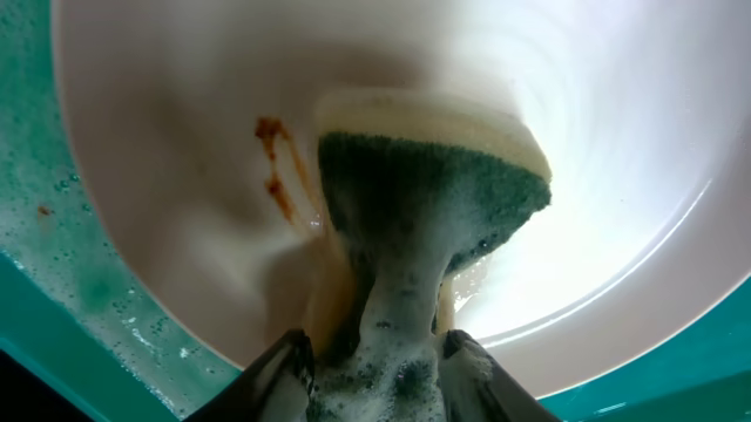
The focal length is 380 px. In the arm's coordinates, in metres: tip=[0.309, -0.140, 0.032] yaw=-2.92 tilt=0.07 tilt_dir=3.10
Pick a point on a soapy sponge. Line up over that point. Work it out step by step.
Soapy sponge: at (434, 186)
Where the gripper would land: (374, 346)
Gap right in the image ≈ 0.013 m
Gap up in the image ≈ 0.042 m
Image right, in the arm's axes = (cos(yaw), sin(yaw)) = (cos(-2.92), sin(-2.92)) = (-0.976, -0.220)
Image up, in the arm's axes = (-sin(yaw), cos(yaw)) = (0.220, -0.976)
Move = gap right × image right + gap up × image up = 0.013 × (-0.976, -0.220) + 0.042 × (0.220, -0.976) = (-0.003, -0.044) m
Target = tip + move = (0.309, -0.140) + (-0.003, -0.044) = (0.306, -0.184) m
Length of the move = √((-0.003)² + (-0.044)²) = 0.044 m
Already lined up (within 0.02 m)? 0.044 ≥ 0.02, so no
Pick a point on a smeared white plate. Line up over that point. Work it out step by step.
Smeared white plate: at (176, 152)
Where the gripper would land: (374, 346)
Gap right in the image ≈ -0.052 m
Gap up in the image ≈ 0.041 m
Image right, in the arm's axes = (cos(yaw), sin(yaw)) = (cos(-2.92), sin(-2.92)) = (-0.976, -0.220)
Image up, in the arm's axes = (-sin(yaw), cos(yaw)) = (0.220, -0.976)
Move = gap right × image right + gap up × image up = -0.052 × (-0.976, -0.220) + 0.041 × (0.220, -0.976) = (0.060, -0.029) m
Target = tip + move = (0.309, -0.140) + (0.060, -0.029) = (0.369, -0.169) m
Length of the move = √(0.060² + (-0.029)²) = 0.067 m
Already lined up (within 0.02 m)? 0.067 ≥ 0.02, so no
